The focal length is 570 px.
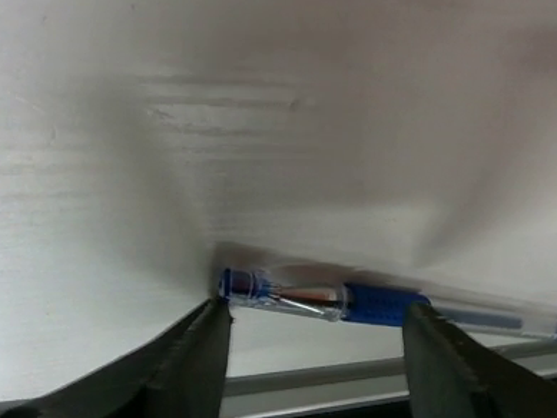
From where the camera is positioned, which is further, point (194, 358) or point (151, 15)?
point (194, 358)

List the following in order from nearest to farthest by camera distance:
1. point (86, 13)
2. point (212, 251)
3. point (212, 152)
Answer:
1. point (86, 13)
2. point (212, 152)
3. point (212, 251)

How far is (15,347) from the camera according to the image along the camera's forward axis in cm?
14.8

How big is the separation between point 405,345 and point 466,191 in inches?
1.57

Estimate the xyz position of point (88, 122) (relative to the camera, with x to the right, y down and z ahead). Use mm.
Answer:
(-30, -14, 93)

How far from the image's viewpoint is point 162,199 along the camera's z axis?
0.365 ft

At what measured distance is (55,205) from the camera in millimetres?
107

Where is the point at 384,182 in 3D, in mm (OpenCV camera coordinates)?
(23, -6, 120)

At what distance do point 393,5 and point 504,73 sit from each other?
2.9 centimetres

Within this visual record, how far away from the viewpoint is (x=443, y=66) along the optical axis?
0.315 ft

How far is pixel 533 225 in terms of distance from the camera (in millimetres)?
146

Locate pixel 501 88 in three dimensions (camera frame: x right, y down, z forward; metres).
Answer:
(0.041, -0.022, 0.103)

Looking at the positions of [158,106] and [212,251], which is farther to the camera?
[212,251]

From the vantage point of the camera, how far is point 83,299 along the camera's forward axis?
135 mm

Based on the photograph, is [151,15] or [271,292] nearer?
[151,15]

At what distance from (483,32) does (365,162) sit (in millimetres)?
33

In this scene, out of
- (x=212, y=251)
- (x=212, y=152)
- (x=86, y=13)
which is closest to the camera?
(x=86, y=13)

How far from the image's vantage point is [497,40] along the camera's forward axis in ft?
0.306

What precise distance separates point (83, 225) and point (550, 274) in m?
0.140

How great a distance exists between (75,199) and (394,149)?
0.202 feet

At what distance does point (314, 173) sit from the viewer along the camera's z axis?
11.3 cm

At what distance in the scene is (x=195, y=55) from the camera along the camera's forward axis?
86 mm

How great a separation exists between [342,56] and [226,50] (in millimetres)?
19
